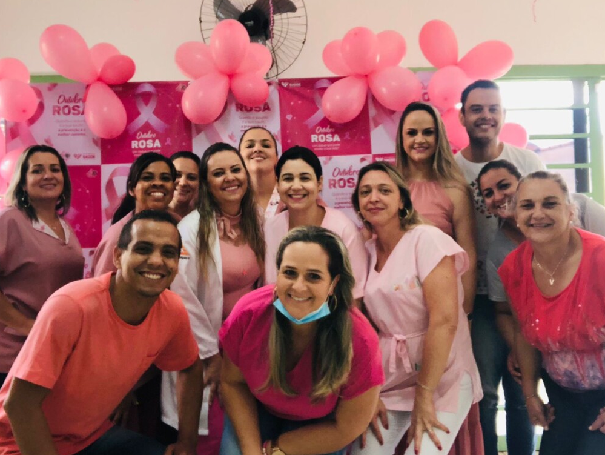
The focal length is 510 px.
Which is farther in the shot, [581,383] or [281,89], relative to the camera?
[281,89]

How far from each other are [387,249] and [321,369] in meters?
0.60

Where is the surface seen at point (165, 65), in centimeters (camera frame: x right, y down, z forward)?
(-93, -111, 346)

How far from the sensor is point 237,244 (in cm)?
222

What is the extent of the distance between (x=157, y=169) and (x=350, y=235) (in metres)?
0.93

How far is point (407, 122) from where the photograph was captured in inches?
93.4

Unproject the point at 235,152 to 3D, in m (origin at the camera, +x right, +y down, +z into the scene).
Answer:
(-0.29, -0.33, 2.24)

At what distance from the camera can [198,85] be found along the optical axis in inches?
103

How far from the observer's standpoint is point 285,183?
2162 millimetres

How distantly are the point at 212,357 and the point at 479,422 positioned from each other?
1204 mm

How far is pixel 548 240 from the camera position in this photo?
1.87m

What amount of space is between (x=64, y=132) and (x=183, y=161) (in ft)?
2.47

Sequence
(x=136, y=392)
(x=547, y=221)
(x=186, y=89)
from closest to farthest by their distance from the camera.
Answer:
(x=547, y=221)
(x=136, y=392)
(x=186, y=89)

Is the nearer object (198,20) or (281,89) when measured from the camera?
(281,89)

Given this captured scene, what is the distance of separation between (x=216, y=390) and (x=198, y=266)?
0.50 m

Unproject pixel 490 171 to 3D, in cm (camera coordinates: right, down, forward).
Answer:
(84, -25, 230)

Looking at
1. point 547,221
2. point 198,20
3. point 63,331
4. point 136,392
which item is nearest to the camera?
point 63,331

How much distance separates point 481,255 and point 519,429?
2.62 feet

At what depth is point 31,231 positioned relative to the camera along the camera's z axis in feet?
6.96

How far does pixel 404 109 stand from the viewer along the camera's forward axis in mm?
2675

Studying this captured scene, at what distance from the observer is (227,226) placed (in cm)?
222

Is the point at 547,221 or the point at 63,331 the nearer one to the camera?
the point at 63,331

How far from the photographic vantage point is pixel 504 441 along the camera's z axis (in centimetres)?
344
